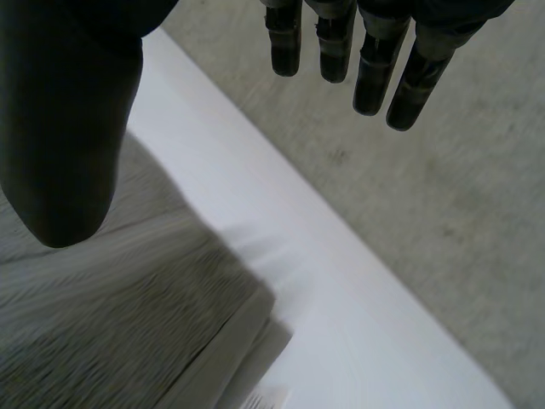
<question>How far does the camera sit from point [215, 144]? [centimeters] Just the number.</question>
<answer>46.3</answer>
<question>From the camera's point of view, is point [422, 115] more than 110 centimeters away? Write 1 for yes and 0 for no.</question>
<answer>0</answer>
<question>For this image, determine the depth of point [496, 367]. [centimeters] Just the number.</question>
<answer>48.4</answer>
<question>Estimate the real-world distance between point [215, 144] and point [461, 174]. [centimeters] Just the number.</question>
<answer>35.5</answer>
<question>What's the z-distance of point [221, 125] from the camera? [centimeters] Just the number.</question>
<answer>52.8</answer>
